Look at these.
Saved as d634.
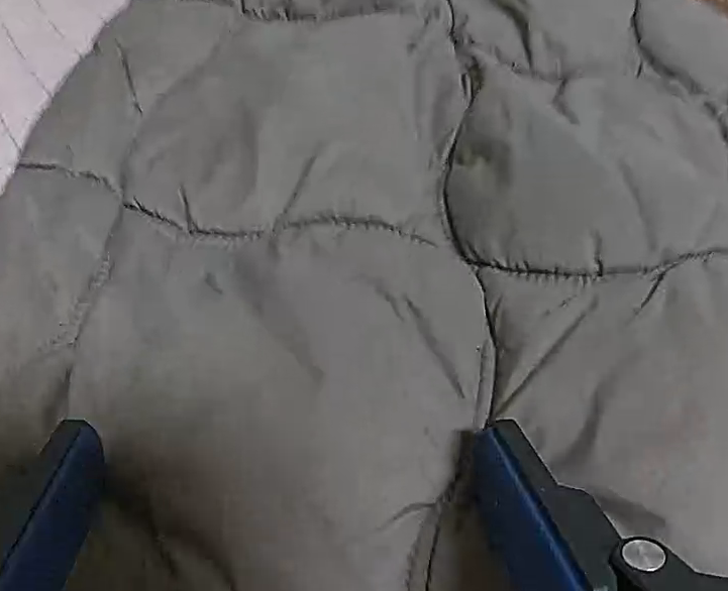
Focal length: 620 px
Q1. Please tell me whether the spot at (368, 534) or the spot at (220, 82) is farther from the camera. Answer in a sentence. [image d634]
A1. I'd go with the spot at (220, 82).

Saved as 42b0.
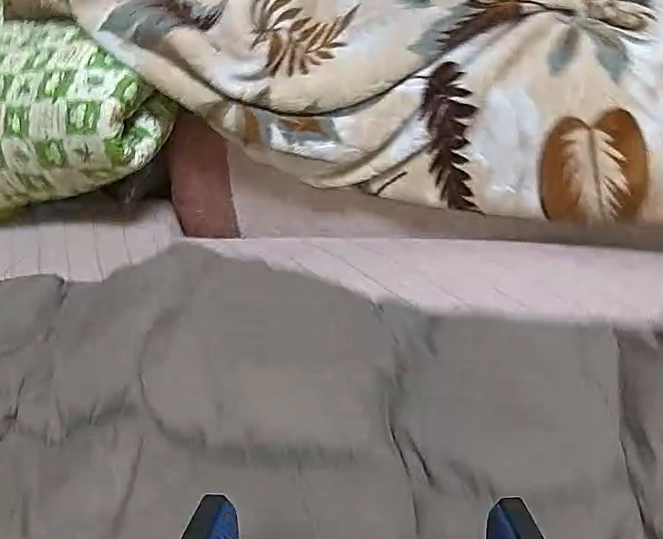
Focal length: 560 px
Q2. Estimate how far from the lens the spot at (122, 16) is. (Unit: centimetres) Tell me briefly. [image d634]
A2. About 20.6cm.

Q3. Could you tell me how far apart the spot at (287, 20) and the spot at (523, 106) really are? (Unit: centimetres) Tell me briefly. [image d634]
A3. Approximately 8.6cm.

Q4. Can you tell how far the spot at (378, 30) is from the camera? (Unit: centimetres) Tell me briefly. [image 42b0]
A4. Depth: 55.0cm.

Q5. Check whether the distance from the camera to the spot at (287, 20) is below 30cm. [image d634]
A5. yes

